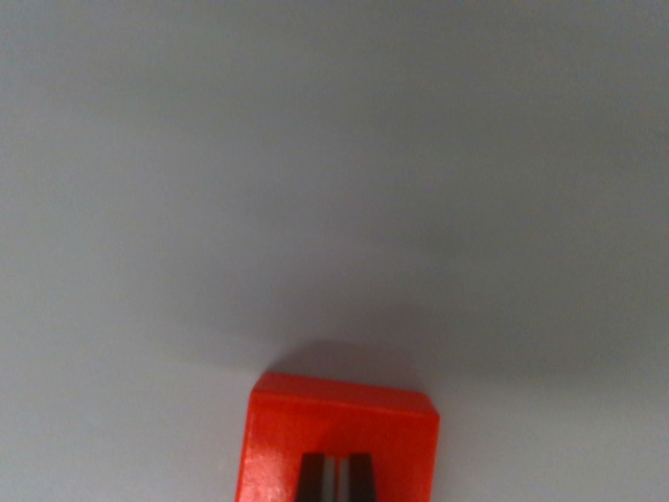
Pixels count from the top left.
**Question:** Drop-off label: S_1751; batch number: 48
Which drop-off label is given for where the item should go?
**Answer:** The drop-off label is S_1751.

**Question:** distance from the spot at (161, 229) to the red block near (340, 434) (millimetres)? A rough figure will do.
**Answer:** 68 mm

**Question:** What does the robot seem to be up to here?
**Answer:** Possibly reaching to pick something up.

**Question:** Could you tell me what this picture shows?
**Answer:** A red block with slightly sloping sides sits on a plain grey surface, with the dark tips of a gripper in front of it at the bottom edge.

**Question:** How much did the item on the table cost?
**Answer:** Can't tell from the photo.

